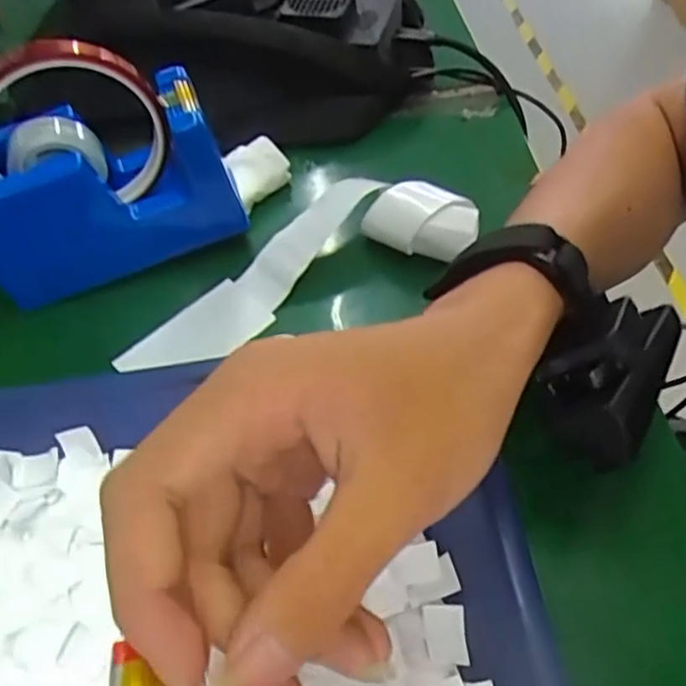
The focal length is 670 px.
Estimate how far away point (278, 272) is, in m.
0.34
